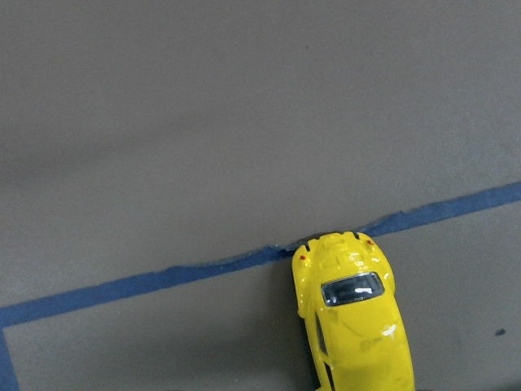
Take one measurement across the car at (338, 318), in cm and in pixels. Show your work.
Physical size ≈ 4.2 cm
Opposite edges: (305, 326), (397, 306)
Apparent size = √((397 − 305)² + (326 − 306)²) = 94 px
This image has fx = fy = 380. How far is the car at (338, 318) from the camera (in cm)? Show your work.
Distance from the camera = focal length × physical size ÷ apparent size = 380 × 4.2 ÷ 94 = 17.0 cm
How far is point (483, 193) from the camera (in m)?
0.199
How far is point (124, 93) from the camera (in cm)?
18.5
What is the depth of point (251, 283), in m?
0.192
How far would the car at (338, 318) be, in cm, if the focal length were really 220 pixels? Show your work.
Distance from the camera = focal length × physical size ÷ apparent size = 220 × 4.2 ÷ 94 = 9.8 cm
